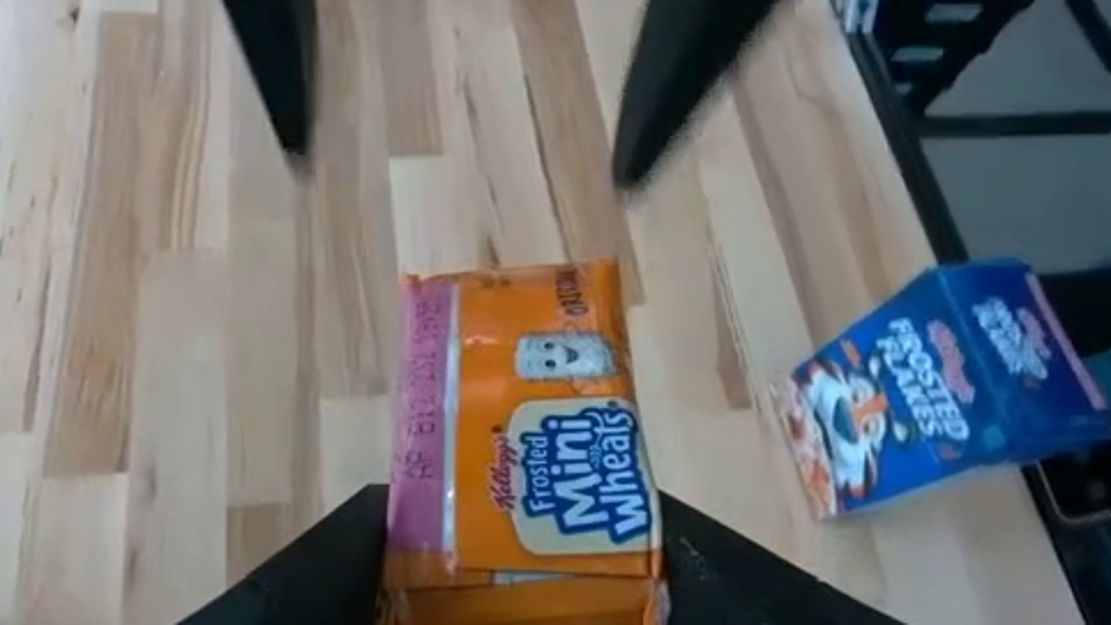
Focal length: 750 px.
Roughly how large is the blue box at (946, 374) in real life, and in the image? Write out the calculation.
Real size ≈ 12.8 cm
Edge pixels: (781, 421), (1068, 341)
Size in the image = √((1068 - 781)² + (421 - 341)²) = 298 px
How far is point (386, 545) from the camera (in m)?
0.09
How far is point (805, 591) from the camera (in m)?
0.07
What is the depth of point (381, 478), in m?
0.35
